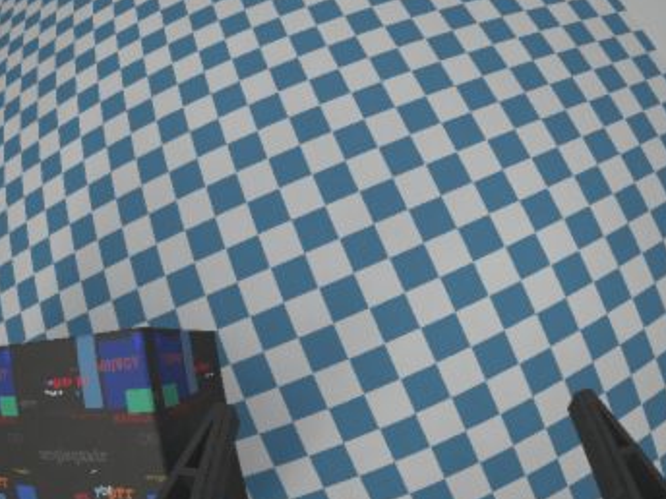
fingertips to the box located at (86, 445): 3.8 inches.
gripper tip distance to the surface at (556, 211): 4.2 inches.
